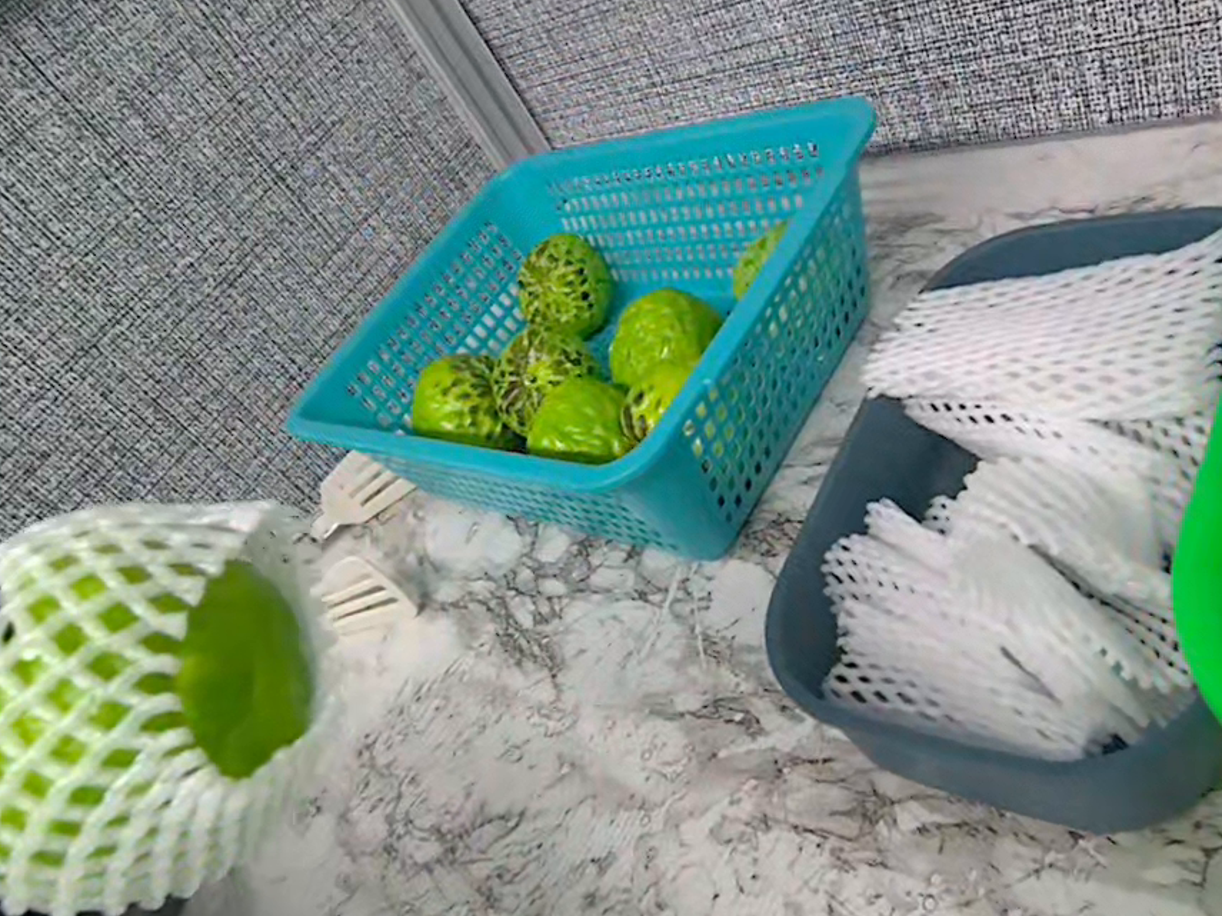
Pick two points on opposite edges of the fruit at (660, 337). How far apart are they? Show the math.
Actual size ≈ 6.1 cm
Edges: (632, 388), (686, 293)
Apparent size = sqrt((686 - 632)^2 + (388 - 293)^2) = 109 px
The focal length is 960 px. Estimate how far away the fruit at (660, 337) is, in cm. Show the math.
Depth = focal length * actual size / apparent size = 960 * 6.1 / 109 = 53.7 cm
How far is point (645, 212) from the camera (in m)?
0.669
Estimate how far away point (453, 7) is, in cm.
87.0
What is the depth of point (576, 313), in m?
0.697
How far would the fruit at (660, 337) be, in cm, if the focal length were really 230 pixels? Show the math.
Depth = focal length * actual size / apparent size = 230 * 6.1 / 109 = 12.9 cm
